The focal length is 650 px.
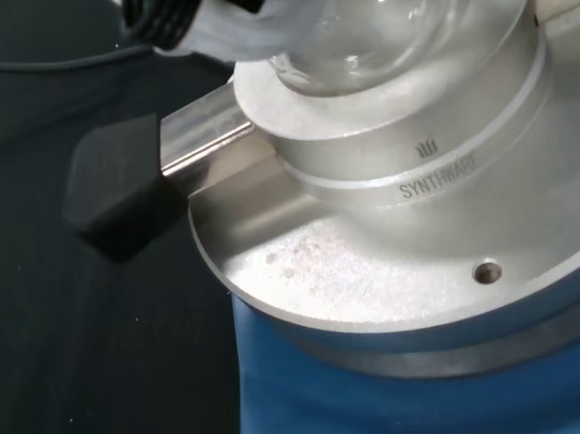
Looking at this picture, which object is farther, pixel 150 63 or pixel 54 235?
pixel 150 63

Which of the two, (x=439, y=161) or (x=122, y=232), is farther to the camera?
(x=122, y=232)

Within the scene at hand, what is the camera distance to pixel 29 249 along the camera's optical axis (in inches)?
15.38

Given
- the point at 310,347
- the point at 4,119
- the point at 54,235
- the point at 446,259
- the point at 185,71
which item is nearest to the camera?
the point at 446,259

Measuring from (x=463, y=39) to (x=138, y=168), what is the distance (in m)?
0.091

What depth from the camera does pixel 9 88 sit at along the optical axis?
0.536 m

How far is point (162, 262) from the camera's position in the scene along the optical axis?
33.2cm

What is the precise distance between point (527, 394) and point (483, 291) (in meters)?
0.035

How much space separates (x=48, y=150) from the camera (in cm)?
44.9

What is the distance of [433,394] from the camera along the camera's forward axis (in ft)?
0.541

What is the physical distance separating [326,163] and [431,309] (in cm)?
4.2

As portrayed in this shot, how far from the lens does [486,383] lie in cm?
16.1

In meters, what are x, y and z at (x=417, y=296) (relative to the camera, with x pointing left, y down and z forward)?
(-0.028, 0.018, 0.145)

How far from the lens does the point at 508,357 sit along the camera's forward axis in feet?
0.508

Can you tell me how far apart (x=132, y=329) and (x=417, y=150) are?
208 mm

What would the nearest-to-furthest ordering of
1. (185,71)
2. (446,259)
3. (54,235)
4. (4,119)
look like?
(446,259)
(54,235)
(185,71)
(4,119)

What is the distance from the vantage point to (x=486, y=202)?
0.496 feet

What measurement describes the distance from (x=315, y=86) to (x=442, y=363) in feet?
0.243

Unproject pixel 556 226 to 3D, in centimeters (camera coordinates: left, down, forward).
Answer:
(-5.6, 0.2, 13.9)

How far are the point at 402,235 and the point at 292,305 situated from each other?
0.031 meters

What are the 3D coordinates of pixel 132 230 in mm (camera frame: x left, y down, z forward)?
(43, 4, 179)

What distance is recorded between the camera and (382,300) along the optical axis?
149mm

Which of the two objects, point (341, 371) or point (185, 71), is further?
point (185, 71)
